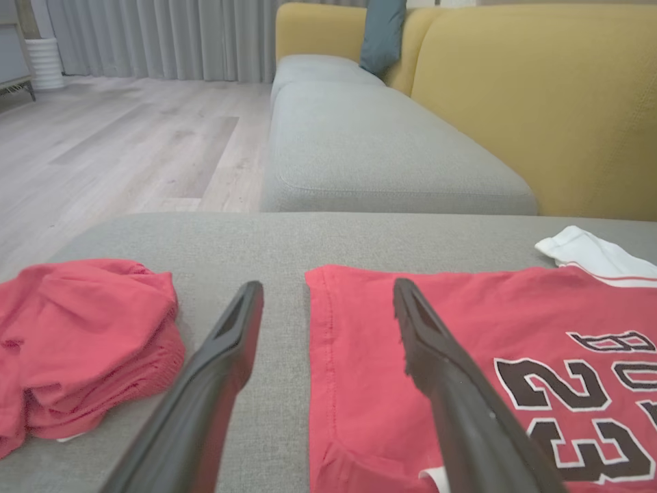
So how far away from us is pixel column 290, row 155 in this picture in mm? -> 714mm
how far apart pixel column 62, row 44 and pixel column 271, row 305
[mm] -> 4244mm
How far back from the lens is pixel column 252, row 96 in mm? -> 2883mm
